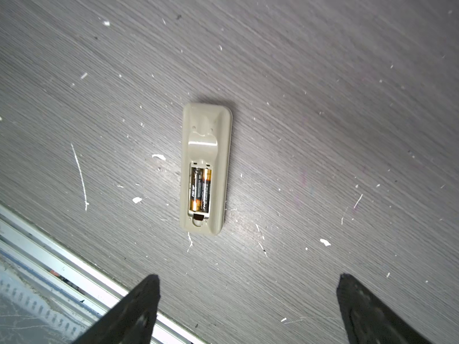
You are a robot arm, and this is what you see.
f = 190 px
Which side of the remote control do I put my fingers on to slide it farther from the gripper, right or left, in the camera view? right
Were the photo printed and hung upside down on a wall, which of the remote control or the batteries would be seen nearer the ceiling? the batteries
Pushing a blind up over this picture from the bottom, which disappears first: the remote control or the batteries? the batteries
